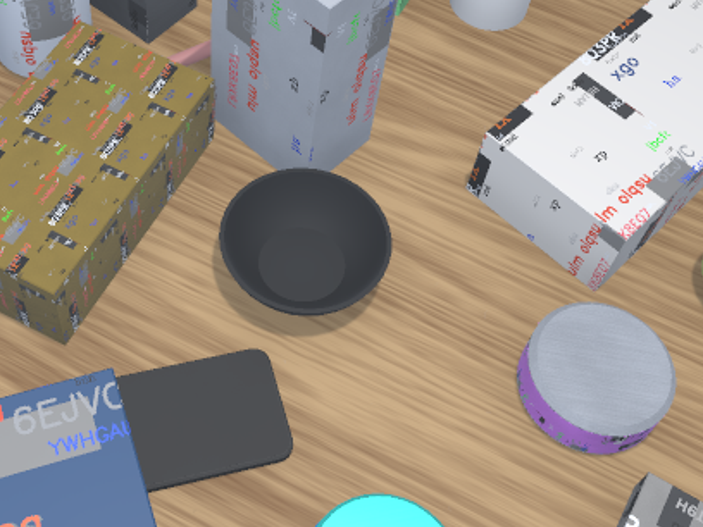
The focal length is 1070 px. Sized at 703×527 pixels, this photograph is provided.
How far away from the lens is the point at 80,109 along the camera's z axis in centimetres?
64.5

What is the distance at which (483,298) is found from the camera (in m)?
0.680

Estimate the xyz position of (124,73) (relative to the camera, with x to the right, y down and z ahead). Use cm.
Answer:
(-14.4, -12.1, 66.4)

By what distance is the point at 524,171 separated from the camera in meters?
0.668

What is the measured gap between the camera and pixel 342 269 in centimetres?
67.4

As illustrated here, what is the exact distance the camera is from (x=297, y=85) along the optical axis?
0.632 m

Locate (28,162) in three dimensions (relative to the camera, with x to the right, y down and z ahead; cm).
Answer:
(-19.2, -6.0, 61.9)

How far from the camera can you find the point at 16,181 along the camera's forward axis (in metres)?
0.611

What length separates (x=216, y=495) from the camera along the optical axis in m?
0.592

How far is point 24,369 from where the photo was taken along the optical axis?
61.7 cm

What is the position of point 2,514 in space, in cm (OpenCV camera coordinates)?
(-12.5, 9.0, 37.8)

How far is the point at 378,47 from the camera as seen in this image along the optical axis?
646mm
